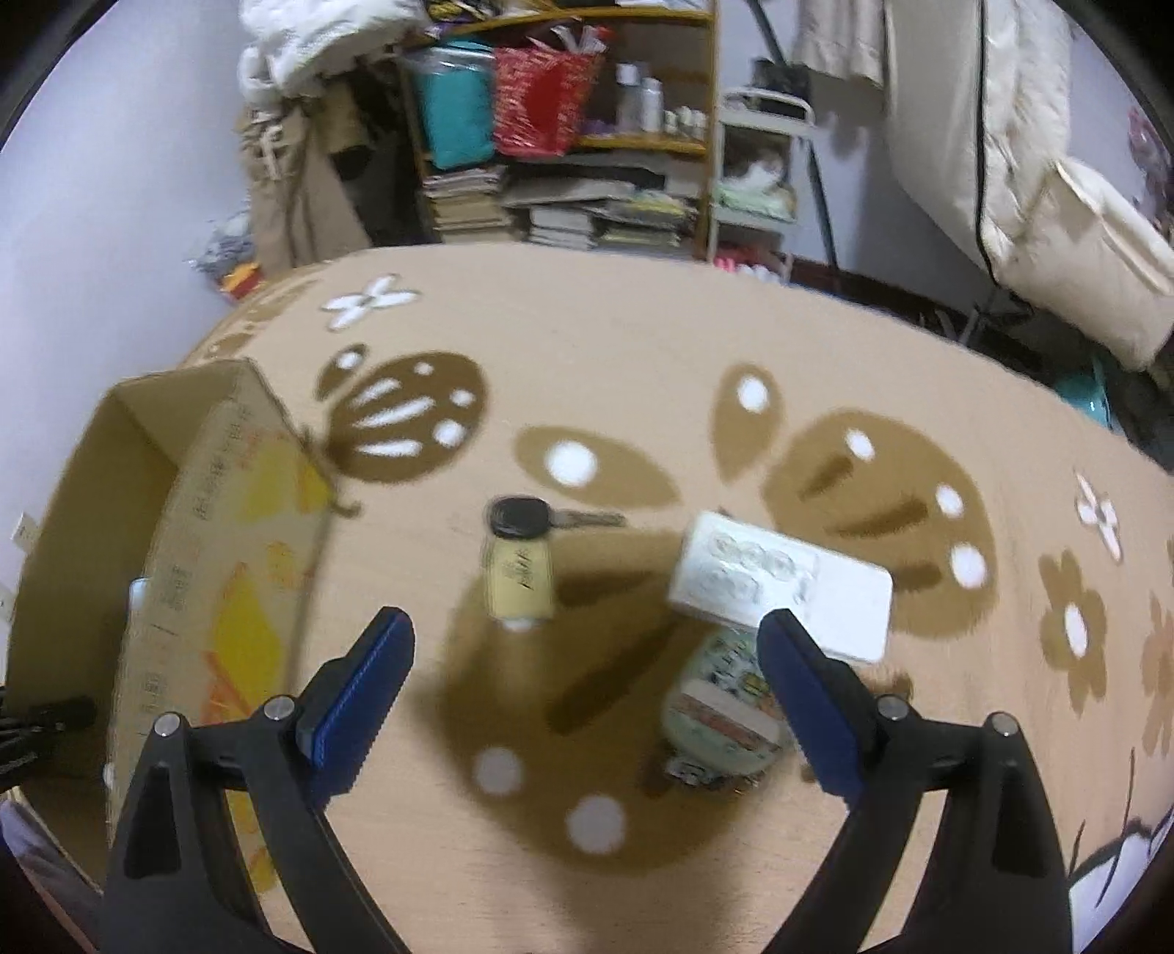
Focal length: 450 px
**Which direction, left or right, in the image should the beige tag at (516, 580) be carried to place it onto the white remote?**
right

**Assuming grippers parked at each side edge of the image and the closer one picks things up, will the right gripper pick up the white remote?**
yes

